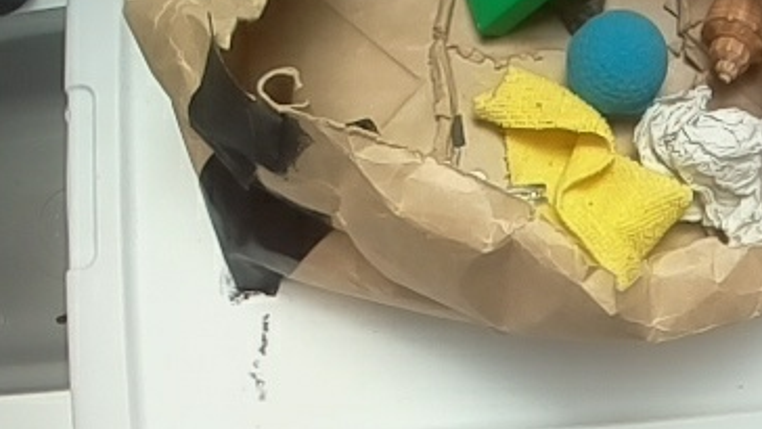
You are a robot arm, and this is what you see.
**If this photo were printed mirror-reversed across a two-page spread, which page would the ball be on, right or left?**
left

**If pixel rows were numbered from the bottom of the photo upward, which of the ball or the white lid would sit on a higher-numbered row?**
the ball

